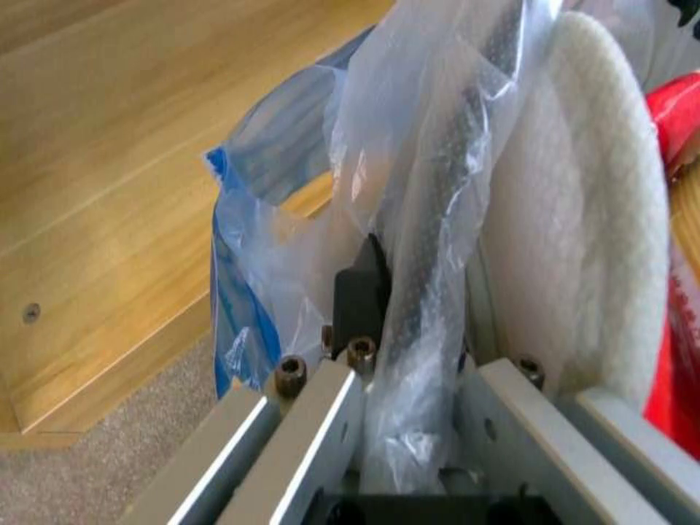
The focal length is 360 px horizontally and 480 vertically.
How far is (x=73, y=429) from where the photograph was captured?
0.335m

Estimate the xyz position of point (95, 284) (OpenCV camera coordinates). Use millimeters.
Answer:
(-229, 13, 319)

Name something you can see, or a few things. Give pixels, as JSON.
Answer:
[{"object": "white slipper", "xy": [584, 219]}, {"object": "clear plastic bag", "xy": [415, 241]}]

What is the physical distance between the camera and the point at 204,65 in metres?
0.402

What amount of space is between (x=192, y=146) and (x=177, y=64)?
86mm

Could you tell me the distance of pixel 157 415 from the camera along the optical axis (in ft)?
1.236

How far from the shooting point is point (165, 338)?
1.106 feet

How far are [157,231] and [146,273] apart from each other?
3.3 cm

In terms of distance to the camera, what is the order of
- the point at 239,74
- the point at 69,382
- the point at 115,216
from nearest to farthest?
1. the point at 69,382
2. the point at 115,216
3. the point at 239,74

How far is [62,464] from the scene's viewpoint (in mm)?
352

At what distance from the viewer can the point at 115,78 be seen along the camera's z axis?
1.253 ft

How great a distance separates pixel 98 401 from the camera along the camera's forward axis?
1.091 feet

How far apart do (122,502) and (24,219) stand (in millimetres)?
223

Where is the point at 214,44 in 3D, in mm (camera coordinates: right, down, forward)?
(-157, -194, 412)

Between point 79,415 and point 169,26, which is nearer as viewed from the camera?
point 79,415

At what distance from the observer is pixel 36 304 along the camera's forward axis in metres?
0.308

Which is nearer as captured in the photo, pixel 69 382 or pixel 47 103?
pixel 69 382

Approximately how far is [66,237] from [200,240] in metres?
0.120
